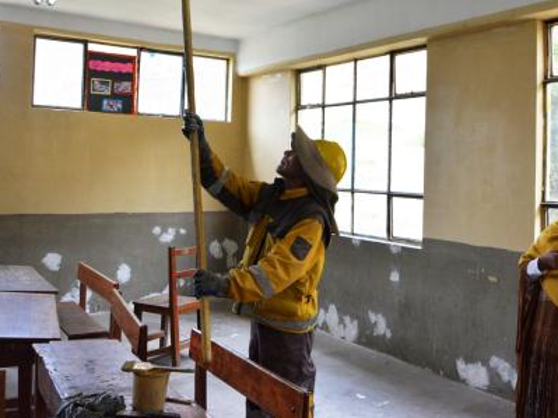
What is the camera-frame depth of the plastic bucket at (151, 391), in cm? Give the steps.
Edges: (150, 369), (150, 413)
True size across the line of sight ≈ 13.0 cm
Size in the image = 413 - 369 = 44 px
Focal length ≈ 650 px
Distance = focal length × true size / size in the image = 650 × 13.0 / 44 = 192.0 cm
